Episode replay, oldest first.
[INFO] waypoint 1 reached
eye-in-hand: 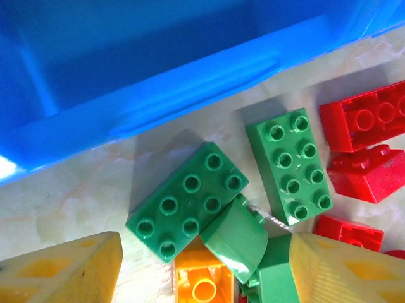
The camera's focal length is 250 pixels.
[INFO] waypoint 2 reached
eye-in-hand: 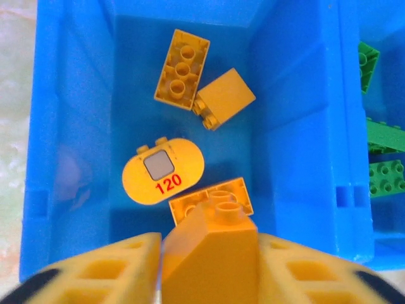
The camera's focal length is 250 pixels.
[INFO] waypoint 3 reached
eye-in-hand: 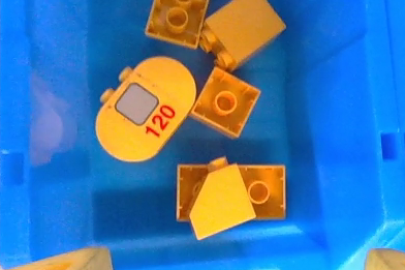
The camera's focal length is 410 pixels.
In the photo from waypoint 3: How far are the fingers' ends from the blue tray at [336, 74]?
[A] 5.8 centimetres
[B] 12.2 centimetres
[B] 12.2 centimetres

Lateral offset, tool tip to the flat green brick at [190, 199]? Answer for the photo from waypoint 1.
0.8 centimetres left.

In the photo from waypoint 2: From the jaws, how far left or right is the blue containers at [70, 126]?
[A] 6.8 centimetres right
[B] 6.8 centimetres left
[B] 6.8 centimetres left

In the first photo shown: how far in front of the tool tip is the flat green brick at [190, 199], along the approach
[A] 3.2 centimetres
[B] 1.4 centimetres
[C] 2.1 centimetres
[A] 3.2 centimetres

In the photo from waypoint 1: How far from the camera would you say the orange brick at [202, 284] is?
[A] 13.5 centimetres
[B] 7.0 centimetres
[A] 13.5 centimetres

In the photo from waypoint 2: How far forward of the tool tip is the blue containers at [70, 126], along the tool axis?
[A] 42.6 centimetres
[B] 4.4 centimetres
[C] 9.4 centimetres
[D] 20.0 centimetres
[B] 4.4 centimetres

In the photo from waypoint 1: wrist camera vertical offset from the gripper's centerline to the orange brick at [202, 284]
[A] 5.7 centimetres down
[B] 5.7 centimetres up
[A] 5.7 centimetres down

